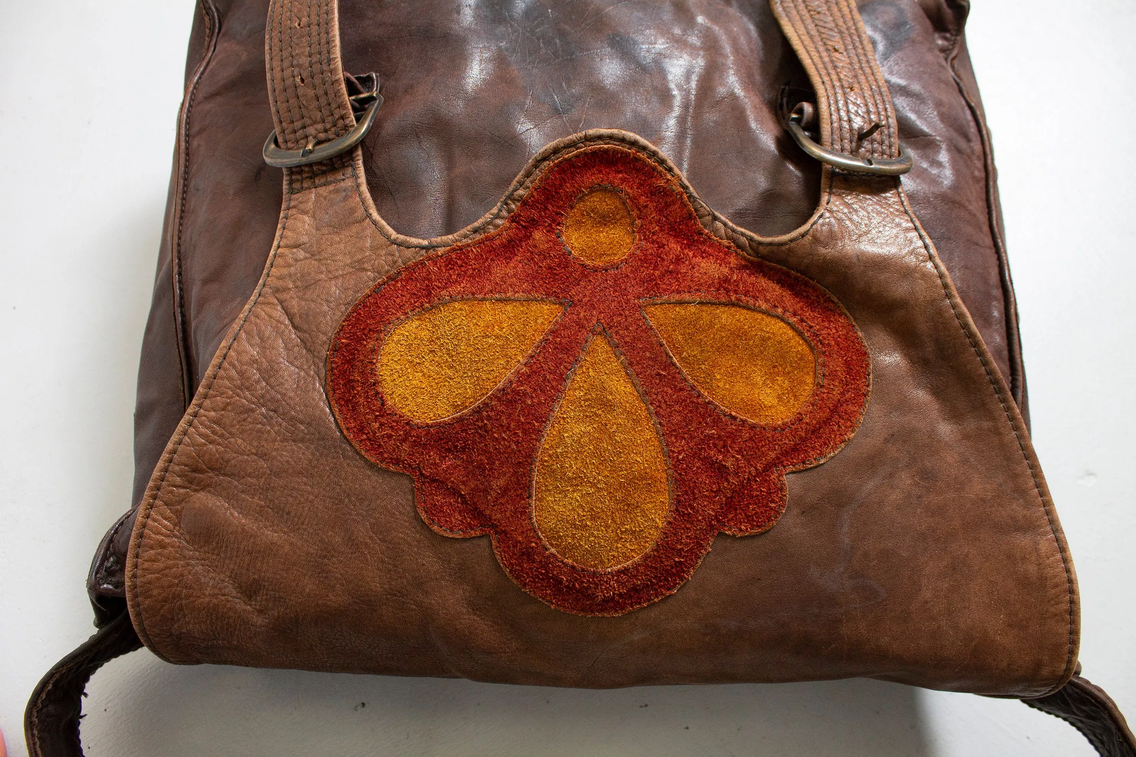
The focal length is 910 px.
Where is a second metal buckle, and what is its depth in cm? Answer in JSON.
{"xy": [843, 157], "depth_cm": 31.0}
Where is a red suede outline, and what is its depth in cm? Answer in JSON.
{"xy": [523, 404], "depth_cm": 29.5}
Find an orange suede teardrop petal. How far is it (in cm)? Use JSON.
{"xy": [601, 468], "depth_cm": 29.5}
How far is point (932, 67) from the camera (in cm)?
34.0
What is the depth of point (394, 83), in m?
0.32
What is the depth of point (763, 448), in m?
0.30
